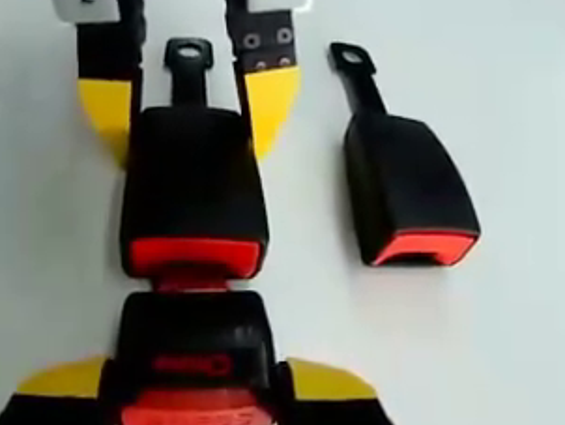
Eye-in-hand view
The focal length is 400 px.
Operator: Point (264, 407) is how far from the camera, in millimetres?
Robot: It's about 107 mm away.
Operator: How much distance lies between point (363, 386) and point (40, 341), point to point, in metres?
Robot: It comes to 0.111 m.
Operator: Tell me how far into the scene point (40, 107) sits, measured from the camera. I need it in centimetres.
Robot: Looks like 17.4 cm.
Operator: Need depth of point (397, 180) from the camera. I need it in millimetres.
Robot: Approximately 159 mm.
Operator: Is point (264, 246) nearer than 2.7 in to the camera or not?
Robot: no
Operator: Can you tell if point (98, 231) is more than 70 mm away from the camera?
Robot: yes
